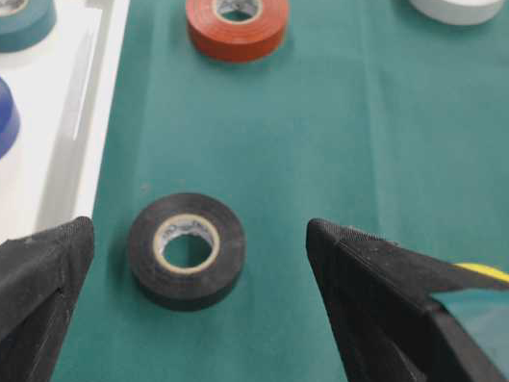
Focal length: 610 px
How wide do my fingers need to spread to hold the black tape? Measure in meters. Somewhere near 0.064 meters.
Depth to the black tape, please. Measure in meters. Depth: 0.325 meters.
